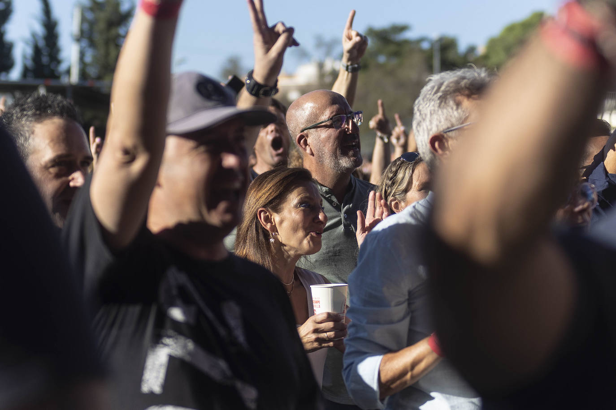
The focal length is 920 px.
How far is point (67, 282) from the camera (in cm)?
126.9
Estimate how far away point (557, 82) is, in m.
1.21
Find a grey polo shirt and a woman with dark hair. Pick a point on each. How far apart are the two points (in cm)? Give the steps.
Grey polo shirt: pixel (339, 264), depth ≈ 261.7 cm
Woman with dark hair: pixel (285, 243), depth ≈ 233.7 cm
Offset across the image ≈ 16.2 cm
Depth offset = 261.7 - 233.7 = 28.0 cm
Distance = √(offset across the image² + depth offset²) = √(16.2² + 28.0²) = 32.3 cm
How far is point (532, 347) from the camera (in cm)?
128.6
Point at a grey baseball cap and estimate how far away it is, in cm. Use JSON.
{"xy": [206, 105], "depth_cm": 160.6}
